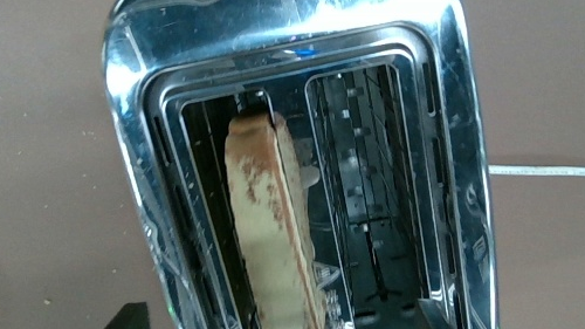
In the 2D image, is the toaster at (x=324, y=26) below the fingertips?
no

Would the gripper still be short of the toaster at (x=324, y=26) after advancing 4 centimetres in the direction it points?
no

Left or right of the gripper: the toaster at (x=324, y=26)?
right

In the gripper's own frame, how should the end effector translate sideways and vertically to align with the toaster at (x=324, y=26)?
right by 1.5 centimetres, up by 10.3 centimetres

